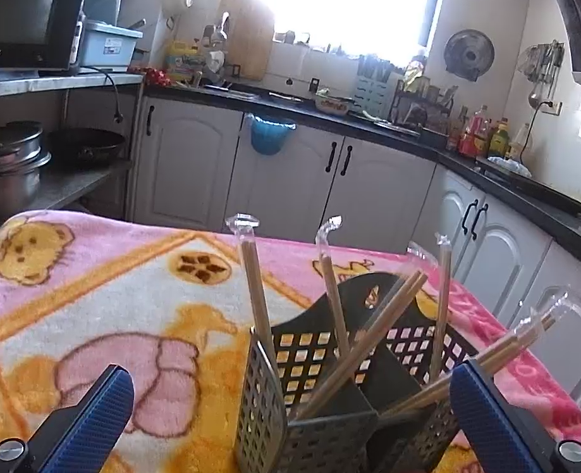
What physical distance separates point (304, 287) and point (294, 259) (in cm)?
8.3

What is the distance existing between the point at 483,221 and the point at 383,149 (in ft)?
1.825

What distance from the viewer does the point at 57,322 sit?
0.353m

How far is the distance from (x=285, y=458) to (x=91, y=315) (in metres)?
0.282

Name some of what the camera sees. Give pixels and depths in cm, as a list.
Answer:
- pink bear-print blanket [85, 342]: 34.2 cm
- dark perforated utensil caddy [318, 444]: 20.9 cm

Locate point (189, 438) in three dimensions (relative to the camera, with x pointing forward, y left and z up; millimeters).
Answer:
(276, 82, -161)

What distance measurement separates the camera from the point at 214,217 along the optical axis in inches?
65.04

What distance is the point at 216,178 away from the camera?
1.581m

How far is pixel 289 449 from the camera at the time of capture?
20.3cm

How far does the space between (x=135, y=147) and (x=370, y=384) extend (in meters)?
1.471

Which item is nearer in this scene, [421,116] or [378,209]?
[378,209]

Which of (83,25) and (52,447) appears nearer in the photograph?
(52,447)

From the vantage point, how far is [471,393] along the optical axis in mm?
92

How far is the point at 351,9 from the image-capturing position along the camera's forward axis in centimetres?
189.8

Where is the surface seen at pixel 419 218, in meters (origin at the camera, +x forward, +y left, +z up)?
(1.634, -0.560, 0.082)

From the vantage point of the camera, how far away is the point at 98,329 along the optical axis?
0.366m

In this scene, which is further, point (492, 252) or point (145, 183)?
point (145, 183)

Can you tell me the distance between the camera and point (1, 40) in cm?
50.0
